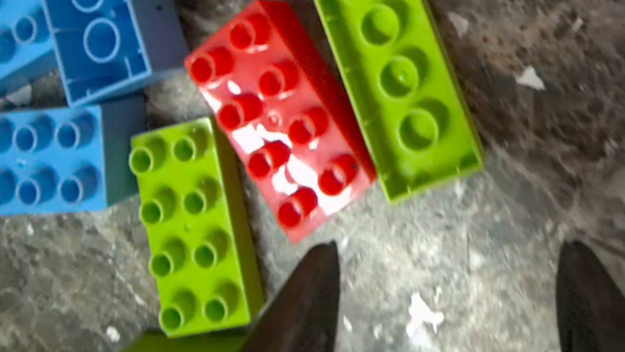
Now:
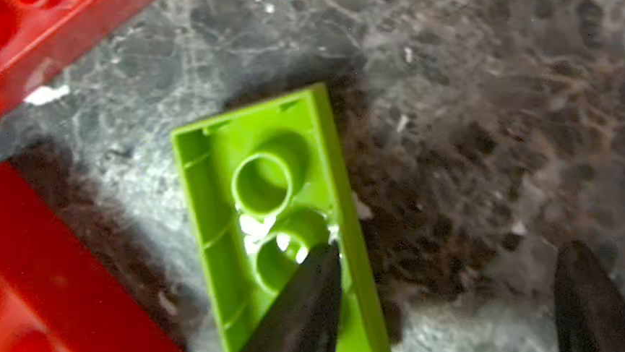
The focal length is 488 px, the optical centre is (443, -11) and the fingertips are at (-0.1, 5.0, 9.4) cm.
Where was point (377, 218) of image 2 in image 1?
[547, 90]
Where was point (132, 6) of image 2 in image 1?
out of view
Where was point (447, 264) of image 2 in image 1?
[595, 134]
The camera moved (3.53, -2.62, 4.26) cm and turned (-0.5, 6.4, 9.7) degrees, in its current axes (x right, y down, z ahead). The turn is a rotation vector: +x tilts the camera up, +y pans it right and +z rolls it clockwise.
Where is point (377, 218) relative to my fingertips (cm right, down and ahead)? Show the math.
Match in image 1: (547, 90)
Lens distortion: small
With the camera's turn undone = (547, 90) rotated by (0.5, -6.4, -9.7) degrees = (506, 70)
Shift in y = 70 - 218 = -148 px
Pixels from centre = 70 - (-11) = 81 px
Depth = (focal length * move down - pixels from centre * move ahead) / shift = (488 * (-2.62) - 81 * 4.26) / (-148) = (-1278.56 - 345.06) / (-148) = -1623.62 / (-148) = 11.0 cm
Right of the camera: about -1.5 cm
Down from the camera: about 4.8 cm
From the fingertips = (right, down, depth) - fingertips = (-1.5, 4.8, 11.0) - (-0.1, 5.0, 9.4) = (-1.4, -0.2, 1.6) cm
Would closing now pinch that exact spot? maybe
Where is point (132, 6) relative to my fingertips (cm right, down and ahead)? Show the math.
Match in image 1: out of view, so can't triangulate
Depth by eye: about 11.2 cm
Right of the camera = (x - centre x) * depth / focal length = (132 - 443) * 11.2 / 488 = -7.1 cm
Down from the camera = (y - centre y) * depth / focal length = (6 - (-11)) * 11.2 / 488 = 0.4 cm
From the fingertips = (right, down, depth) - fingertips = (-7.1, 0.4, 11.2) - (-0.1, 5.0, 9.4) = (-7.0, -4.6, 1.8) cm
Would closing now pinch that exact spot? no
